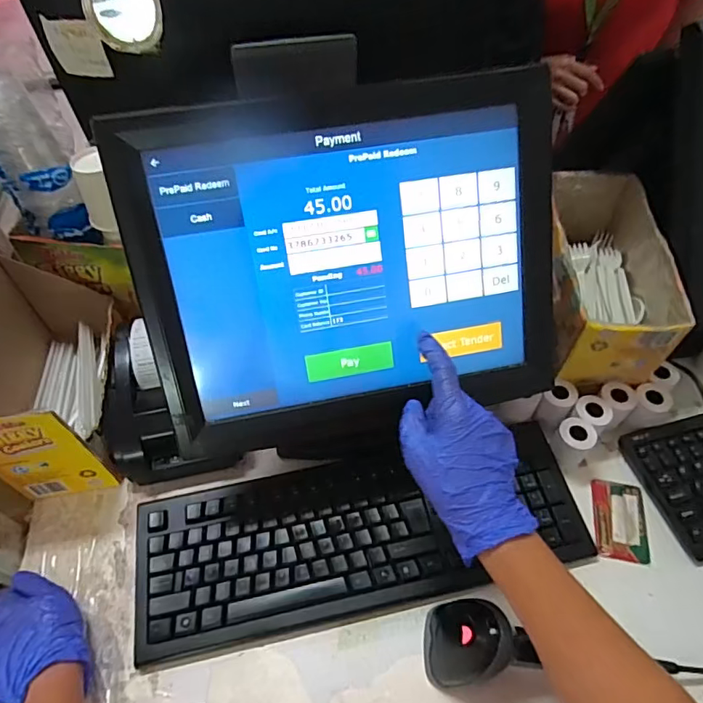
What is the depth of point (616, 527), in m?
0.528
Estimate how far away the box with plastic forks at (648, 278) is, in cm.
59.0
